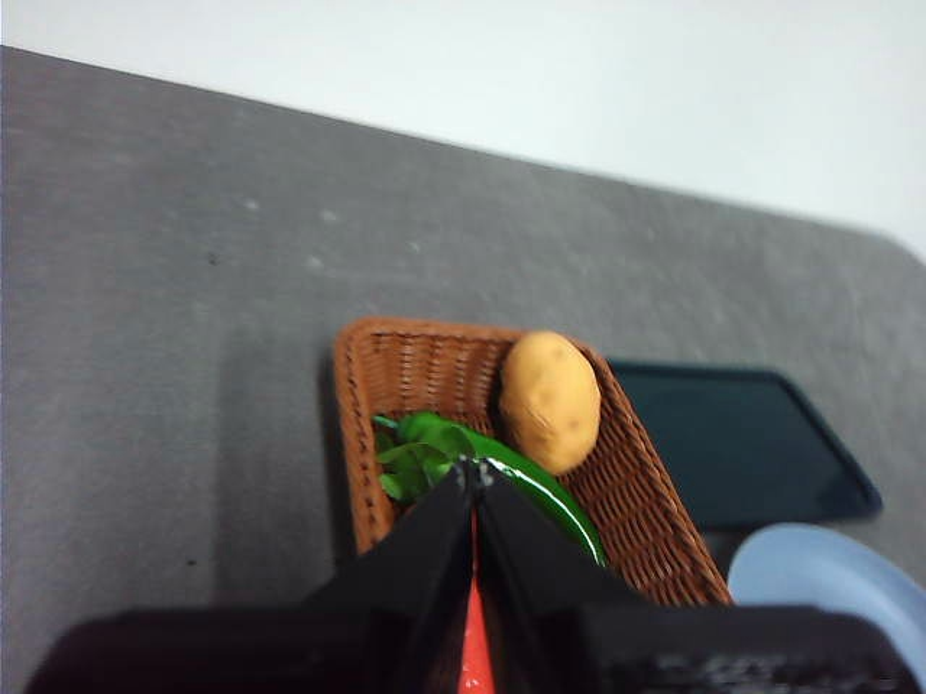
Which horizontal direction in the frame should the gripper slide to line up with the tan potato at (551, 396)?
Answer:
right
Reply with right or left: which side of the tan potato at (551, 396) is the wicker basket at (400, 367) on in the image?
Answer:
left
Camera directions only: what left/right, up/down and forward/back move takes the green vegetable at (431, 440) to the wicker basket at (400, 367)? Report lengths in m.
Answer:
left by 0.025; up by 0.039; forward by 0.060
